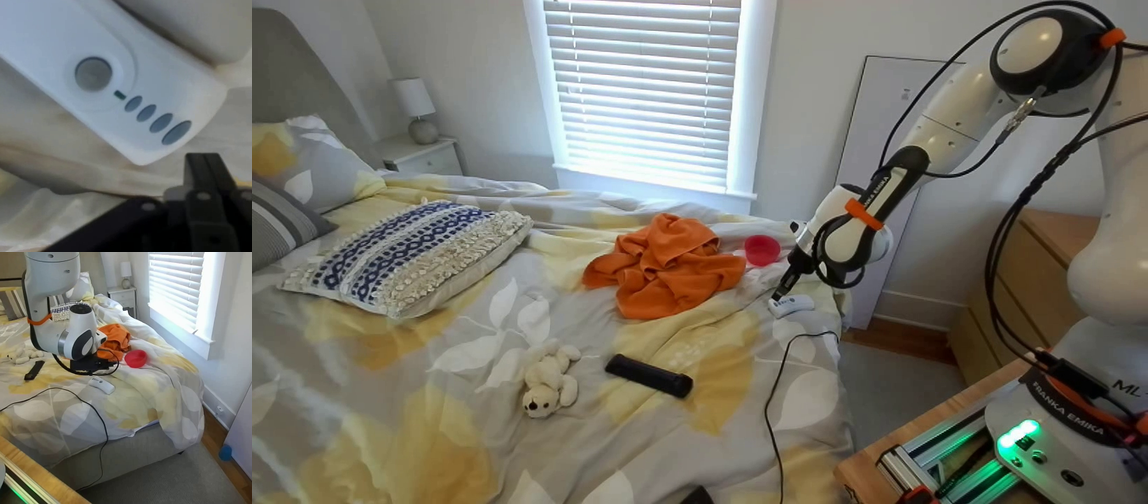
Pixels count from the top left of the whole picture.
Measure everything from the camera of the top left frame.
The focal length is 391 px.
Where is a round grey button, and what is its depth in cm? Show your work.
Pixel: (93, 74)
Edge pixels: (74, 74), (112, 74)
Size in pixels = 112 - 74 = 38 px
Real size ≈ 1.5 cm
Distance from the camera = focal length × real size / size in pixels = 391 × 1.5 / 38 = 15.4 cm
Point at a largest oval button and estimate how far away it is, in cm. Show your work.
Pixel: (177, 132)
Edge pixels: (163, 144), (190, 121)
Size in pixels = √((190 - 163)² + (144 - 121)²) = 35 px
Real size ≈ 1.7 cm
Distance from the camera = focal length × real size / size in pixels = 391 × 1.7 / 35 = 19.0 cm
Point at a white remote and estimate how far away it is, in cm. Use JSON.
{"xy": [20, 19], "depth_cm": 14.5}
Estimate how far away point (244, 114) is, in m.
0.196
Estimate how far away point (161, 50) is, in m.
0.161
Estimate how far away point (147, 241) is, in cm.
11.8
